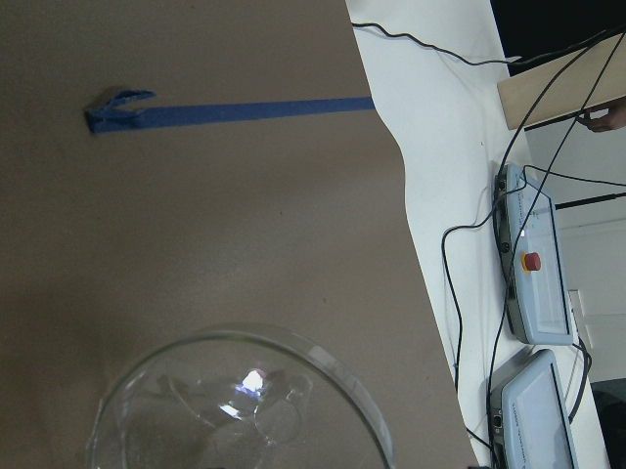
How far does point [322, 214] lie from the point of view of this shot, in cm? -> 29.0 cm.
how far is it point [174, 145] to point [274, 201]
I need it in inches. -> 2.6 in.
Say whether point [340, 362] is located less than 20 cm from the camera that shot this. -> No.
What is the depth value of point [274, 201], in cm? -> 26.3 cm.
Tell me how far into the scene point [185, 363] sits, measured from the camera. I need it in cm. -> 20.1 cm.
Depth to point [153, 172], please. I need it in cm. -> 21.2 cm.
